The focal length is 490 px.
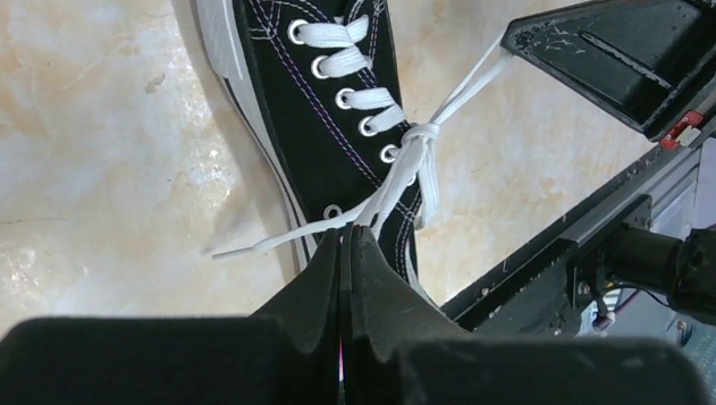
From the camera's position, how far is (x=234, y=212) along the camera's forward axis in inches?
9.12

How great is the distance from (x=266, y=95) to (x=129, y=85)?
2.07 inches

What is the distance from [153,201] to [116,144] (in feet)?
0.09

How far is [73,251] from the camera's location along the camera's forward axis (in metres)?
0.19

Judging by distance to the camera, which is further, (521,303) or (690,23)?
(521,303)

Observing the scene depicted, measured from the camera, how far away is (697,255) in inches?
18.70

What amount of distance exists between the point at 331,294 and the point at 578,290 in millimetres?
483

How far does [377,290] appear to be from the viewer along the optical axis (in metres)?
0.10

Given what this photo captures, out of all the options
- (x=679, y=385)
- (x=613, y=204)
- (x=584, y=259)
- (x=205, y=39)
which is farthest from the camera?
(x=613, y=204)

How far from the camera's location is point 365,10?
0.20 metres

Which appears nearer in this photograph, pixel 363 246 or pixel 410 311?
pixel 410 311

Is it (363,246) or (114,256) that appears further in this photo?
(114,256)

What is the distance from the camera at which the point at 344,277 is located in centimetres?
10.4

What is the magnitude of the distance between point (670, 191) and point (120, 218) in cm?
71.7

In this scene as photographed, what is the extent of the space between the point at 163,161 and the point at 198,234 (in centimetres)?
3.8

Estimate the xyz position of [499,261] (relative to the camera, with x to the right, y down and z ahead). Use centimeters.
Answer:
(11.8, 4.9, 41.4)

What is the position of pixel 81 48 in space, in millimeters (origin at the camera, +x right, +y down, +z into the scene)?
(-101, -56, 172)

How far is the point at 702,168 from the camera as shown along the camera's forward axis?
0.75m

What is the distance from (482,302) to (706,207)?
569 millimetres

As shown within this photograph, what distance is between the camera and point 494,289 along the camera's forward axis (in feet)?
1.39

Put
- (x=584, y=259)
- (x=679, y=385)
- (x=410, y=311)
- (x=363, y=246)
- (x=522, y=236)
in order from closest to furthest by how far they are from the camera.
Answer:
(x=679, y=385), (x=410, y=311), (x=363, y=246), (x=522, y=236), (x=584, y=259)

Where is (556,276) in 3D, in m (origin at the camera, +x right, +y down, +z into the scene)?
(0.193, 0.071, 0.484)

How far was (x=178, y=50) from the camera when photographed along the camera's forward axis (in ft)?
0.64
